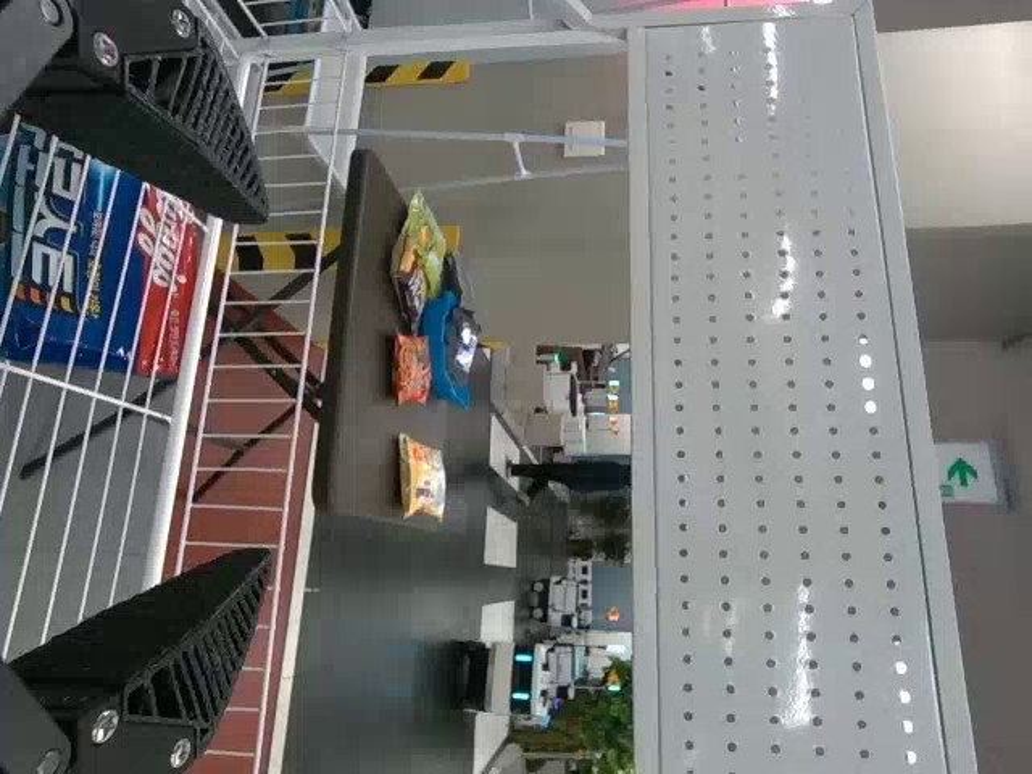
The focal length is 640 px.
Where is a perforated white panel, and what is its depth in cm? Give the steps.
Pixel: (773, 405)
Opposite edges: (632, 399), (927, 384)
Span in the image = sqrt((927 - 632)^2 + (399 - 384)^2) = 295 px
True span ≈ 19.3 cm
Distance from the camera = focal length * true span / span in the image = 640 * 19.3 / 295 = 41.9 cm
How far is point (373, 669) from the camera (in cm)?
331.5
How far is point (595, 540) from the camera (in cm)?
877.1
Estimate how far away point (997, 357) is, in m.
2.11
